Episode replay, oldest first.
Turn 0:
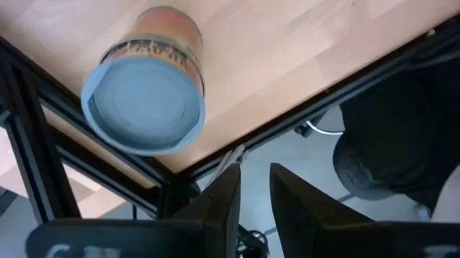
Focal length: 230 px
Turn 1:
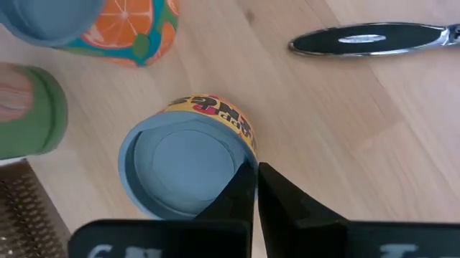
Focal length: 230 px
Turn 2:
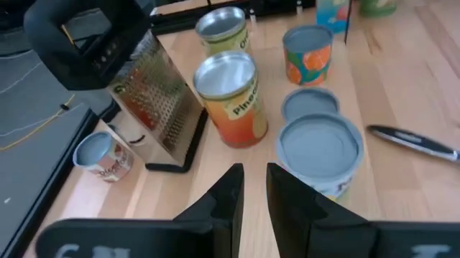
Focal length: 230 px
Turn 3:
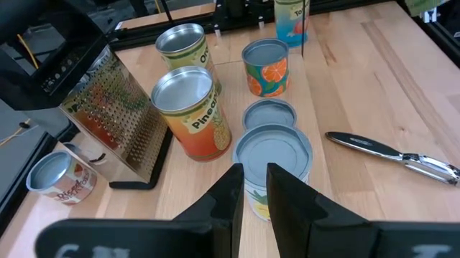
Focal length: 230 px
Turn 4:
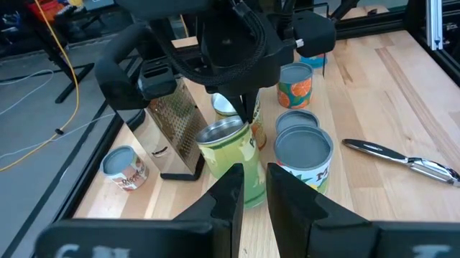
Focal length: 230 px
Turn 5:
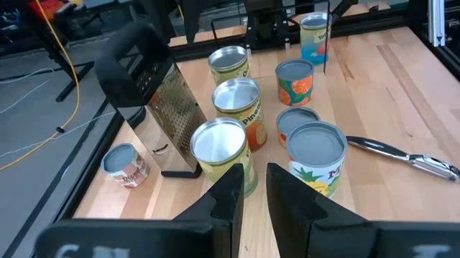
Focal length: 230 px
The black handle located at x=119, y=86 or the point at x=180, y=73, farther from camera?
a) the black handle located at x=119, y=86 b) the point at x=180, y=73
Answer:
b)
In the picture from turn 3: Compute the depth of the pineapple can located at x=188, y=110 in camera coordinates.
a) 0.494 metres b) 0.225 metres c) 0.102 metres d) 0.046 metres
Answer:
b)
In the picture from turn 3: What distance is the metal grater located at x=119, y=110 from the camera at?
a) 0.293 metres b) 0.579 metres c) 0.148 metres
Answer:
a)
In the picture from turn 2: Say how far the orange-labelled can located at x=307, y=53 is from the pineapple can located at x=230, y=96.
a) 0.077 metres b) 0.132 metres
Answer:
b)
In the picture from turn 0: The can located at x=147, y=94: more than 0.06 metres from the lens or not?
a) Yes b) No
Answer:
a)
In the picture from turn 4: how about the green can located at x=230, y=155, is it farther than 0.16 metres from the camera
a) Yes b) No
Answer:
a)
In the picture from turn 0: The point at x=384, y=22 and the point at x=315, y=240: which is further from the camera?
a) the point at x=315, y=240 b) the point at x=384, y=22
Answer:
b)
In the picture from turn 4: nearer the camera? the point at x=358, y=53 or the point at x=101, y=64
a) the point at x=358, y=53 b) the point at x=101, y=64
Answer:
b)
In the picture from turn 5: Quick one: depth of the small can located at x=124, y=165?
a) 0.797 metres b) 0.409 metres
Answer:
b)
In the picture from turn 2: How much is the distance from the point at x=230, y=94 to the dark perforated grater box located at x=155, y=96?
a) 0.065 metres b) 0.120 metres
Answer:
b)
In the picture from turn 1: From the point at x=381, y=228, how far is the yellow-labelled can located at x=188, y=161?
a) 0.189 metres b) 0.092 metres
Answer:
b)
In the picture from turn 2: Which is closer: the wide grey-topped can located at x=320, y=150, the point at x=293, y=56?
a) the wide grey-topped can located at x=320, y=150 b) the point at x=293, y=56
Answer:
a)
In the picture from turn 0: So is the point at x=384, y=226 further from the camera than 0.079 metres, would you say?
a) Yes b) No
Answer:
b)
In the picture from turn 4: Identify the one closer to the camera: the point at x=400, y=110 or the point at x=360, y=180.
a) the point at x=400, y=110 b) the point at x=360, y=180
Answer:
b)
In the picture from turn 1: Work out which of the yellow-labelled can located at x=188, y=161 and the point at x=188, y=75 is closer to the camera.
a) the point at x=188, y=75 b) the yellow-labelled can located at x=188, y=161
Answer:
b)
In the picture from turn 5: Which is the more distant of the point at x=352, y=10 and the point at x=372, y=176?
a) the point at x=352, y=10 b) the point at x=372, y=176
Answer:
a)
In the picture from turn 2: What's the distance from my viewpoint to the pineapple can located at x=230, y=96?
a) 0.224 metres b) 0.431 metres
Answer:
a)
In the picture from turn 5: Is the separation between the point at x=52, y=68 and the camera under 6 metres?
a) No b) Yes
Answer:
b)
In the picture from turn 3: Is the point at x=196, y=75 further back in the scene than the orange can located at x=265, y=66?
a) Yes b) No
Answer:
b)
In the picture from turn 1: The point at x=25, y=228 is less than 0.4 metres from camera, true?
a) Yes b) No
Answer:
a)
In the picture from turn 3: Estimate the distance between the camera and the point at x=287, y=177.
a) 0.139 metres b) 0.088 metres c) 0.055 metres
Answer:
b)
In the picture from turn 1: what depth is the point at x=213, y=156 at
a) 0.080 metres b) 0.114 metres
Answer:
b)
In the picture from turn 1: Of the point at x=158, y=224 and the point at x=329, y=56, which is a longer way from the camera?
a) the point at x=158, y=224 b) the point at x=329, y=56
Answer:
b)
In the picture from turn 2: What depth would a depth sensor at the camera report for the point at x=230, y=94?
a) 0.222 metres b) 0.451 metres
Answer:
a)
